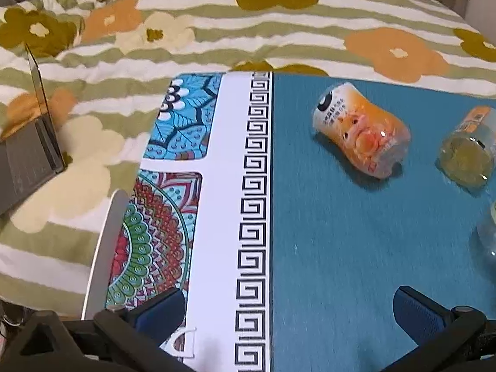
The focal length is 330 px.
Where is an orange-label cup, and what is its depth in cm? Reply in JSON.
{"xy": [361, 137], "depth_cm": 26.7}
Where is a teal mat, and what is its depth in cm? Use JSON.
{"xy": [339, 241], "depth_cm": 27.0}
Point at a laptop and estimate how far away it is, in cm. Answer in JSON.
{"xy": [21, 159], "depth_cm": 52.0}
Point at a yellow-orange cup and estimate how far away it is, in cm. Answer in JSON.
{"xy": [476, 141], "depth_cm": 26.2}
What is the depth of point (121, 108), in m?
0.620
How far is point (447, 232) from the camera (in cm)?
28.0
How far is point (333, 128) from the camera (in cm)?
28.9
